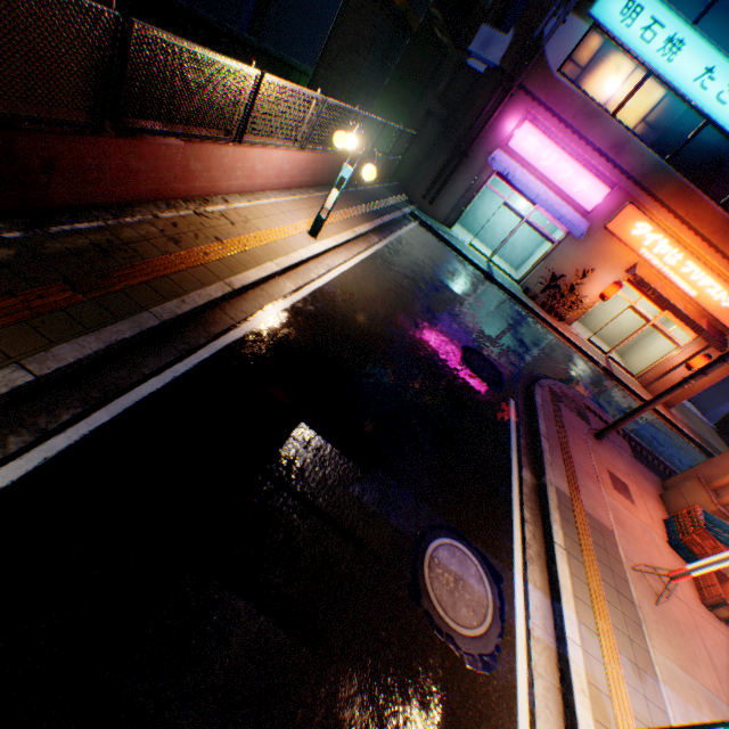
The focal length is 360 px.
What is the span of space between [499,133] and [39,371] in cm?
1756

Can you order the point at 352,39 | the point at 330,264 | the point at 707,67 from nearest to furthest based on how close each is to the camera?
the point at 330,264 → the point at 352,39 → the point at 707,67

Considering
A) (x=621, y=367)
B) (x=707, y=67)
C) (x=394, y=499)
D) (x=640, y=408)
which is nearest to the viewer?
(x=394, y=499)

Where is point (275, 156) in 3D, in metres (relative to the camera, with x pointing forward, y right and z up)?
(7.80, -1.91, 4.45)

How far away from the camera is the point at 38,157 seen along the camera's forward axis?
3.92 metres

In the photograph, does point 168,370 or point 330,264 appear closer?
point 168,370

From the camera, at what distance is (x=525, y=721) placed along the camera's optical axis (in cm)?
372

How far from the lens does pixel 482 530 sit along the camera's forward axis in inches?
207

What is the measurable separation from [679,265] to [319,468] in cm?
1837

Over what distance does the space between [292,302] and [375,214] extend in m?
7.34

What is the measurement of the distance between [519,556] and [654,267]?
16.0m

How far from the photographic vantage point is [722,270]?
14.8 m

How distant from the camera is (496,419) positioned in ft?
25.4

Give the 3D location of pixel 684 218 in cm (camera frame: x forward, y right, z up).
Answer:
(1448, 1270, 582)

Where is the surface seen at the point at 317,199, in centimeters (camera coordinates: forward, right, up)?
(1019, -132, 460)

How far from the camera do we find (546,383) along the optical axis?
10.4 metres

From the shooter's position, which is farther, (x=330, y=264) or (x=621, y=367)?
(x=621, y=367)

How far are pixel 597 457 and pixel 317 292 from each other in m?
7.74

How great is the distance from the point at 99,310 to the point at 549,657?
656 centimetres

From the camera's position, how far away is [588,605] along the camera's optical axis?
16.7 ft

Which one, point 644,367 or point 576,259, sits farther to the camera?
point 644,367

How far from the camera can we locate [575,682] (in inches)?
162

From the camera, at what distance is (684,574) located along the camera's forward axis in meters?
5.71
